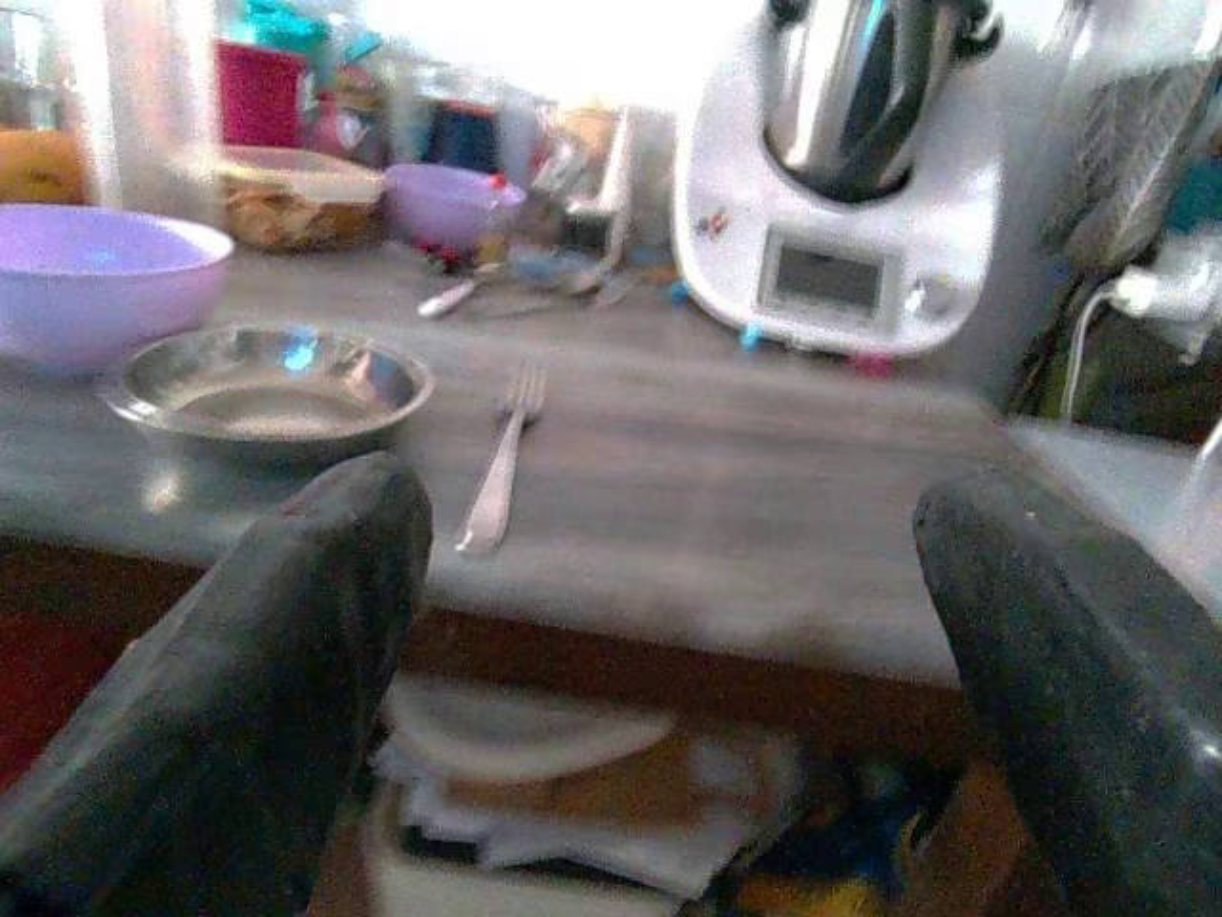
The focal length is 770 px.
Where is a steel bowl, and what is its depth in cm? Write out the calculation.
Position in the image: (268, 384)
Endpoints: (123, 364), (404, 420)
Size in pixels = √((404 - 123)² + (420 - 364)²) = 287 px
Actual size ≈ 13.4 cm
Distance from the camera = focal length × actual size / size in pixels = 770 × 13.4 / 287 = 36.0 cm
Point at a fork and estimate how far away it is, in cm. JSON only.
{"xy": [499, 461], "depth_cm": 37.9}
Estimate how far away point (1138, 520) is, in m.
0.470
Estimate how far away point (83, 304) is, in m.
0.346
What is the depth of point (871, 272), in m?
0.655
